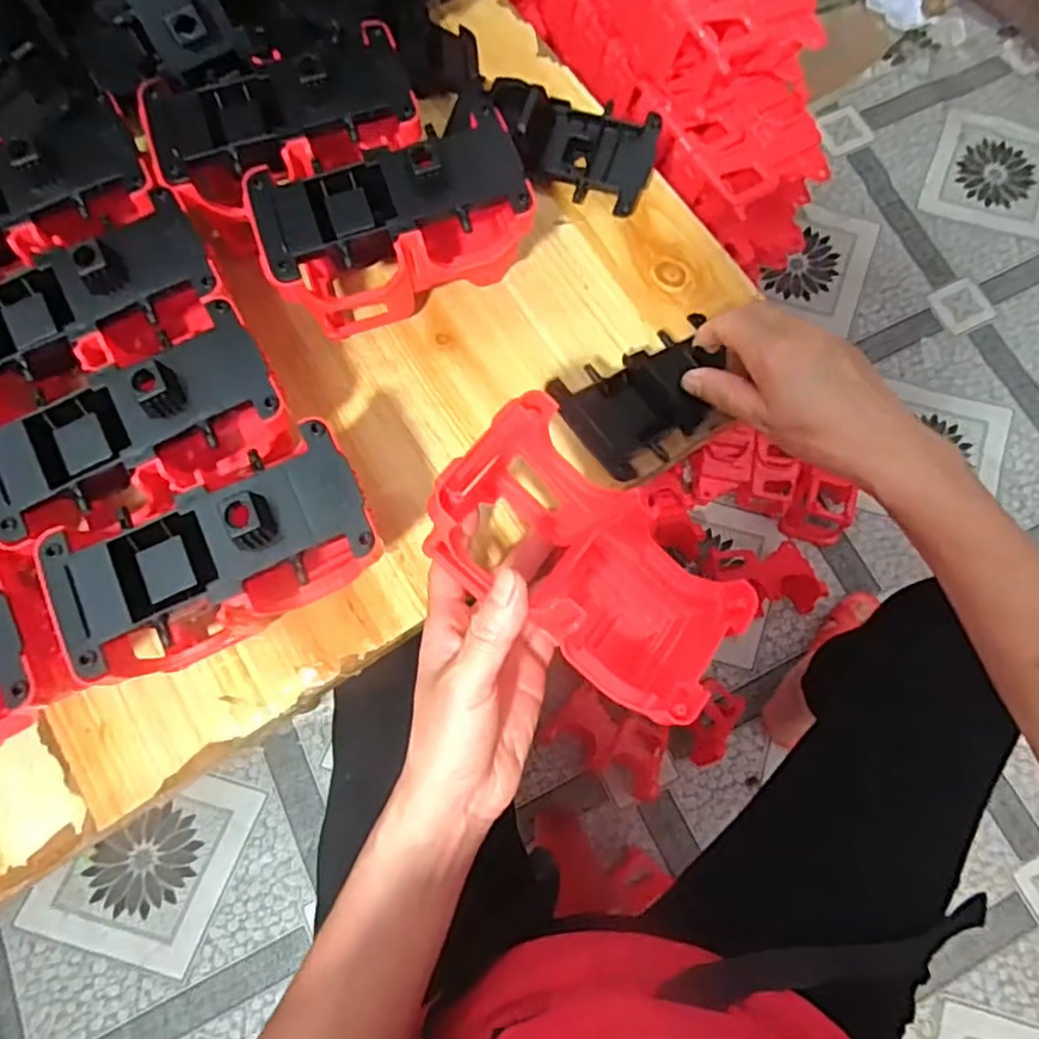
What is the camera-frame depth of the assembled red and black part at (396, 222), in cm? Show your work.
Edge pixels: (261, 268), (529, 183)
Real size parallel to the image plane ≈ 17.3 cm
Apparent size = √((529 − 261)² + (268 − 183)²) = 281 px
Focal length ≈ 690 px
Depth = focal length × real size / apparent size = 690 × 17.3 / 281 = 42.5 cm
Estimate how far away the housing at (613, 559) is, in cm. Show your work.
Edge pixels: (449, 465), (707, 704)
Real size parallel to the image plane ≈ 17.3 cm
Apparent size = √((707 − 449)² + (704 − 465)²) = 352 px
Depth = focal length × real size / apparent size = 690 × 17.3 / 352 = 33.9 cm
